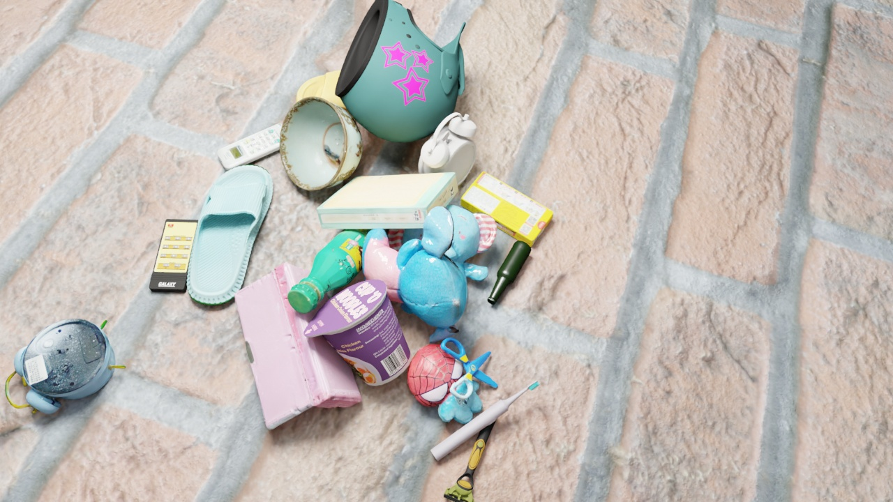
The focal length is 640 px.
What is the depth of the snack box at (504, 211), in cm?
114.0
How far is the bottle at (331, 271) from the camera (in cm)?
99.9
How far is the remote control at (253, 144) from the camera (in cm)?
117.5
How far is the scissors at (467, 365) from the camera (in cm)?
95.9
